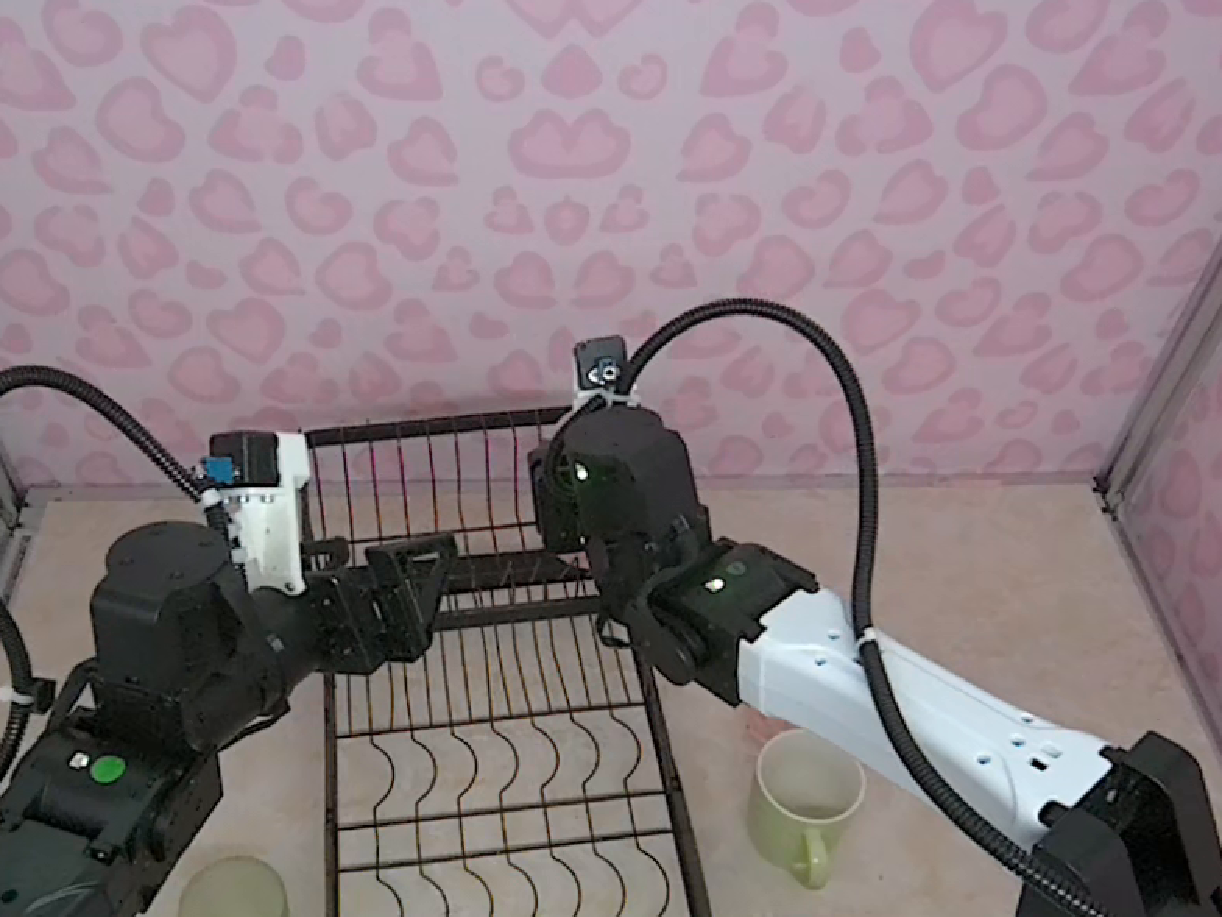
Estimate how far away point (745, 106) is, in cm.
95.5
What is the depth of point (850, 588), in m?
0.62
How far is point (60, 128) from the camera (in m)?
0.96
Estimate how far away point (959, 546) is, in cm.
119.3
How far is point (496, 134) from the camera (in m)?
0.97
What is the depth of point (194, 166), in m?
0.99
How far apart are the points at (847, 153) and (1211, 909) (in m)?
0.69
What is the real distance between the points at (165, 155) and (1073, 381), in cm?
89.2
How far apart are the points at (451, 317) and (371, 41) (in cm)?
26.2
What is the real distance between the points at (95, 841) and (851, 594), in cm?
39.1
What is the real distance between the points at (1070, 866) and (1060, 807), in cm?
3.3
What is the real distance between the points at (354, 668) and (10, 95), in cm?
60.8
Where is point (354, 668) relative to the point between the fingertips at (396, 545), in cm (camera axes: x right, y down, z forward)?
-1.6, 7.2, -8.2
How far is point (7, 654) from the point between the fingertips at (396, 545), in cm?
24.6
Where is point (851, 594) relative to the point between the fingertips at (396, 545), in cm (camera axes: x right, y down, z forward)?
25.0, 3.1, -12.6
